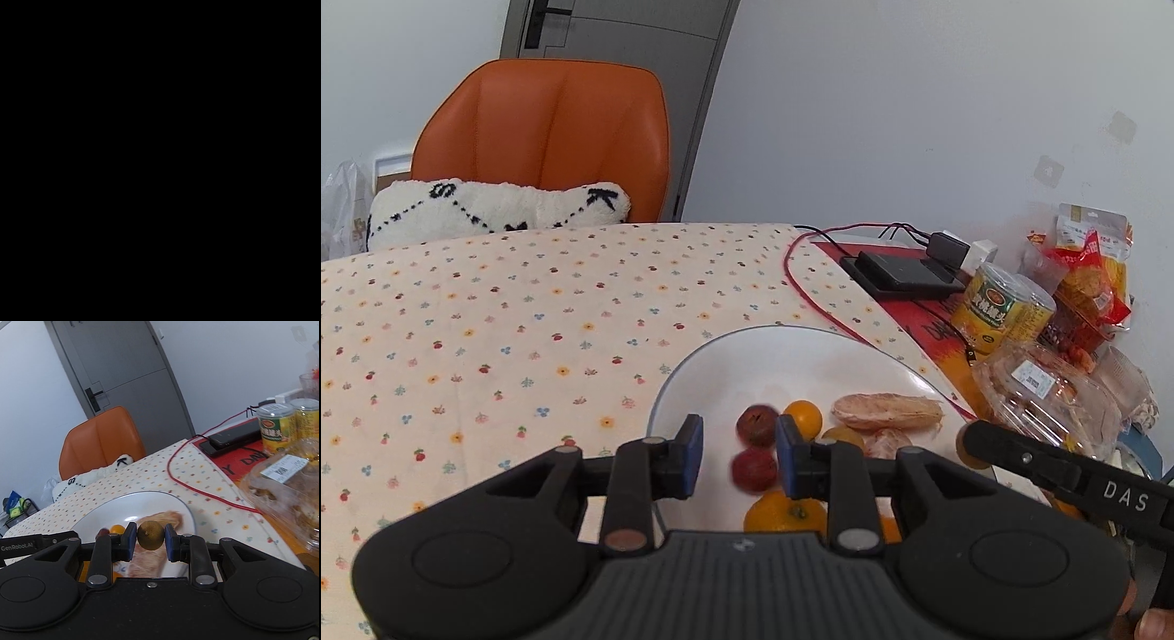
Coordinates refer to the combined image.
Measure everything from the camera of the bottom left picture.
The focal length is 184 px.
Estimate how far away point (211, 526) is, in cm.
21.9
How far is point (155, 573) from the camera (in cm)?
17.6
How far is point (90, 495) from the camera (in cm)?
44.8
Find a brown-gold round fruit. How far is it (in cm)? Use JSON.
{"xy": [150, 538], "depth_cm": 12.4}
